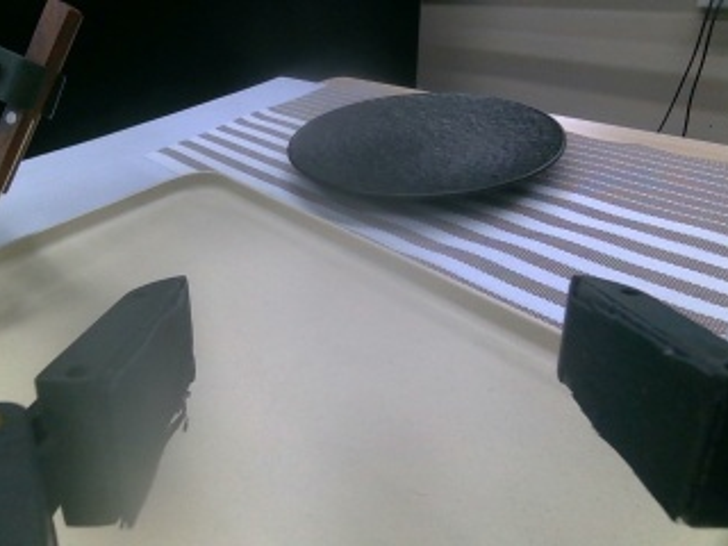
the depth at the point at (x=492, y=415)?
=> 7.7 in from the camera.
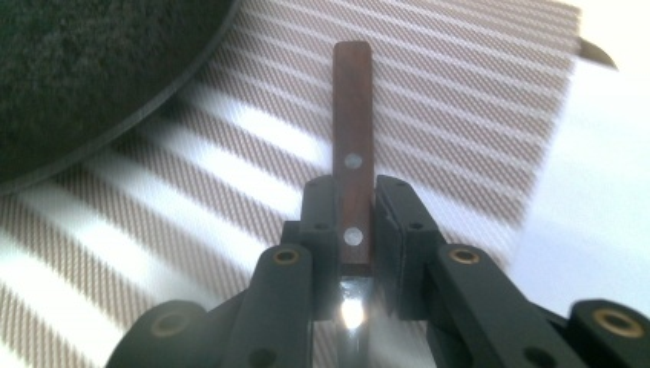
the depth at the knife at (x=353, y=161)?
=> 3.7 in from the camera.
